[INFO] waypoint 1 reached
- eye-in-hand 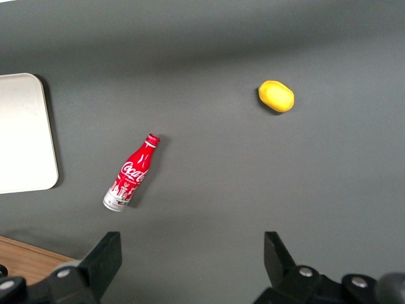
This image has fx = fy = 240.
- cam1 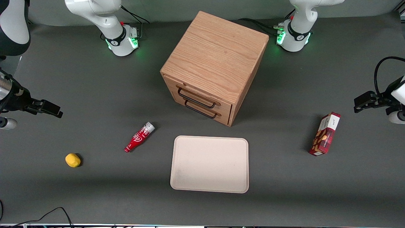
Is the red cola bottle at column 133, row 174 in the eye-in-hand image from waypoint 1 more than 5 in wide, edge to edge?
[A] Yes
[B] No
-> B
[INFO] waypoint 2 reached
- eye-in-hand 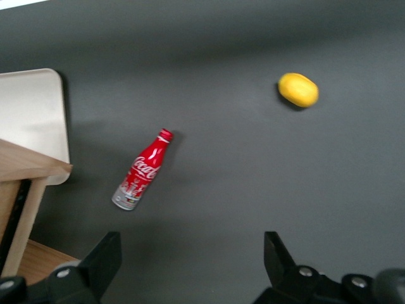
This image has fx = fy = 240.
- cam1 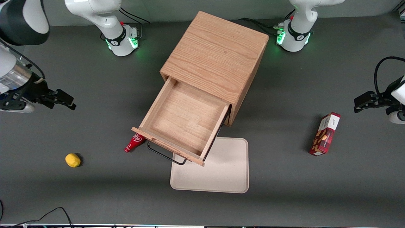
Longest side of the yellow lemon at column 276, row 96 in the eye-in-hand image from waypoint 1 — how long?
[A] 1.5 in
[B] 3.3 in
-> B
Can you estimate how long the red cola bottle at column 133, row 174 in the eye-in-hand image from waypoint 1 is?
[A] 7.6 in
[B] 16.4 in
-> A
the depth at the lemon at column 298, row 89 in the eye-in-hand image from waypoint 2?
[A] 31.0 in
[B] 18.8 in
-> B
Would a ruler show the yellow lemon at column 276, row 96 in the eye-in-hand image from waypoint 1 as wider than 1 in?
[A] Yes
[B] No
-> A
